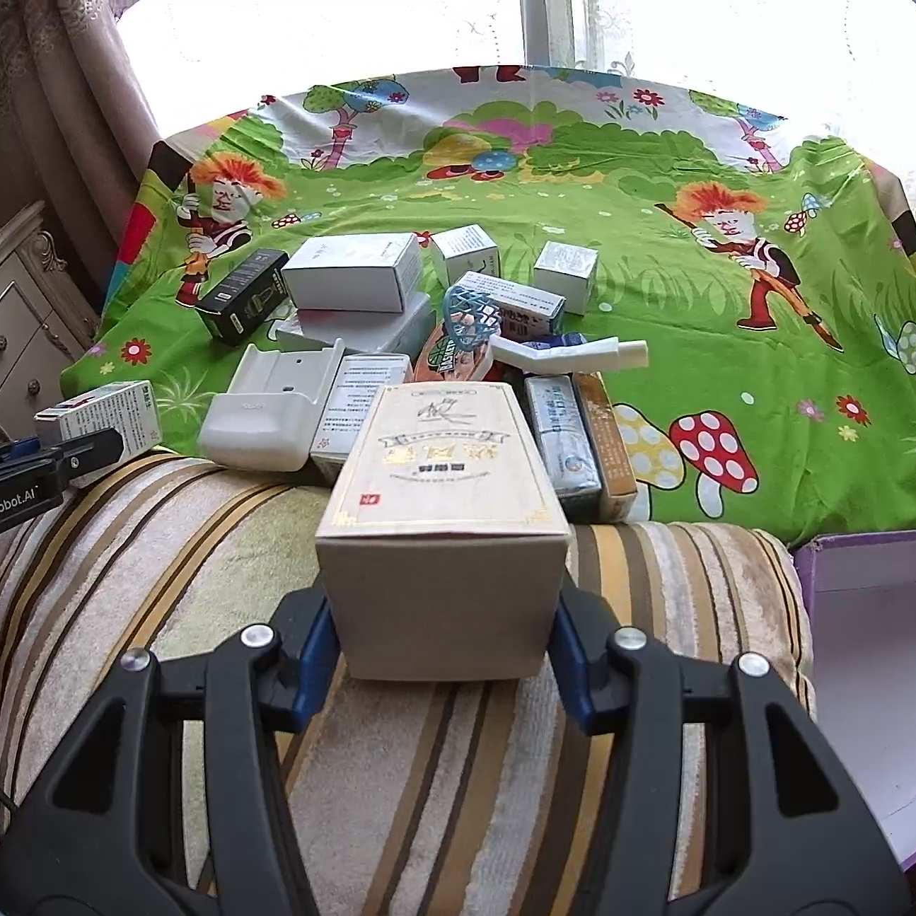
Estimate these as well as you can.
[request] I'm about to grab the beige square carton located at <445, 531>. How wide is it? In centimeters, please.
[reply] 5.0
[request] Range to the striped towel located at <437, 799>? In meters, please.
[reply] 0.079
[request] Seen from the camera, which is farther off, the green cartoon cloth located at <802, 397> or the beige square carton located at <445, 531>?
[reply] green cartoon cloth
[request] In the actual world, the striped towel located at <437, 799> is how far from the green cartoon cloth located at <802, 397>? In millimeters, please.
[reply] 317
